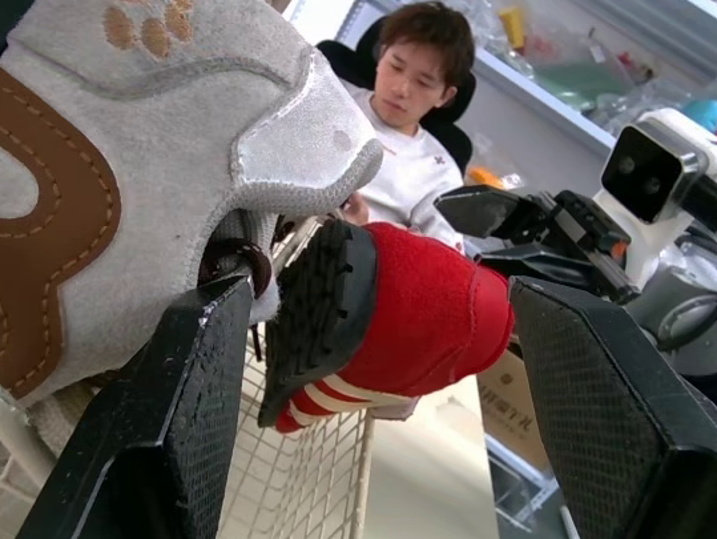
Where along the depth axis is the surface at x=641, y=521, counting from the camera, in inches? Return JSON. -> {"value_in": 2.5}
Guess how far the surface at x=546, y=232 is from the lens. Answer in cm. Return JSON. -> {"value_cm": 29.0}
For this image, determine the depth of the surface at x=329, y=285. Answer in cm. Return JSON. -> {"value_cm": 15.8}
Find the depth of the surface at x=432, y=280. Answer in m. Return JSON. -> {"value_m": 0.160}
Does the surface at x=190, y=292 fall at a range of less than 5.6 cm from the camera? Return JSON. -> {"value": false}
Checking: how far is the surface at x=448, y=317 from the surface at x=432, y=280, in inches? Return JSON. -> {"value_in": 0.5}
